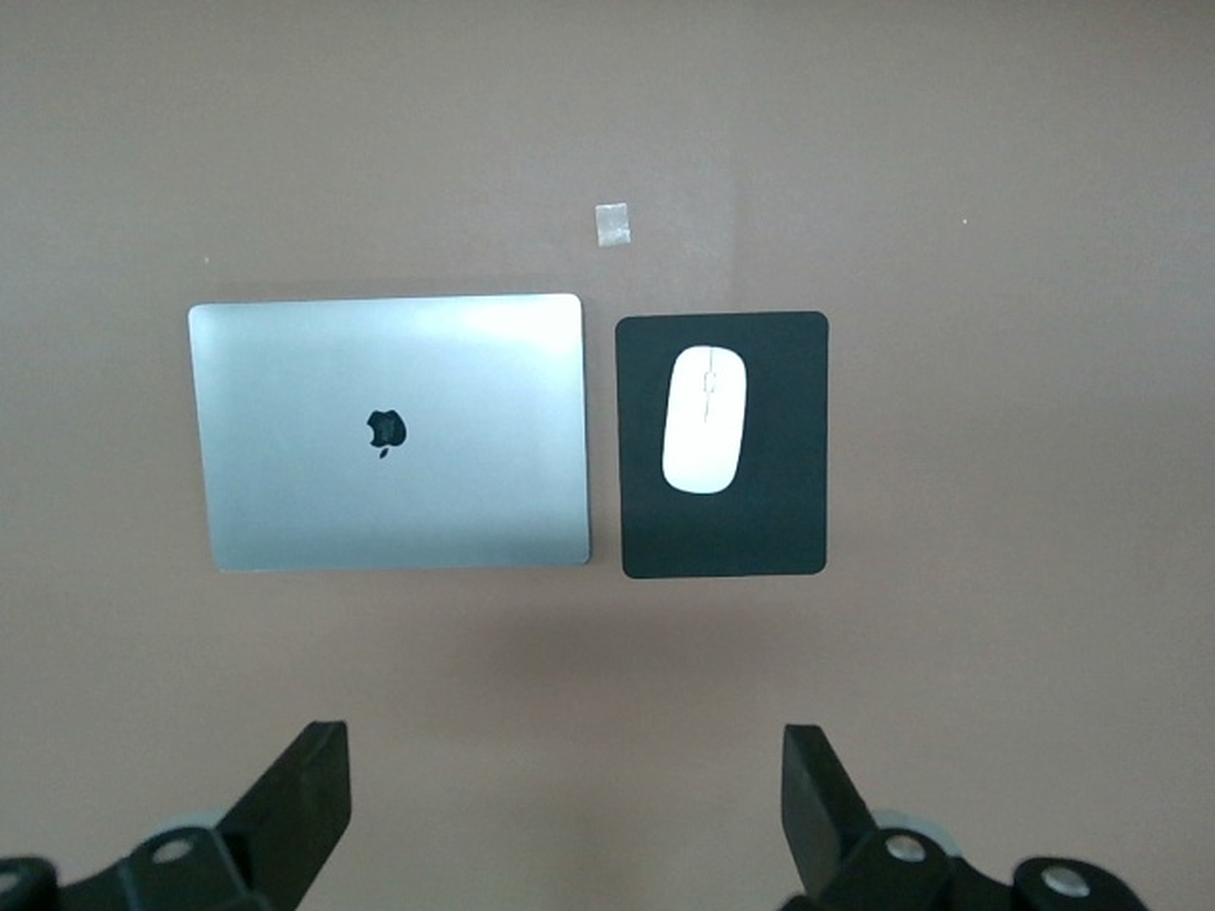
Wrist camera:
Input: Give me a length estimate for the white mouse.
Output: about 112 mm
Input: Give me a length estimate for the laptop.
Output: about 302 mm
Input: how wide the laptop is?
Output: about 207 mm
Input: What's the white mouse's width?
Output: about 60 mm
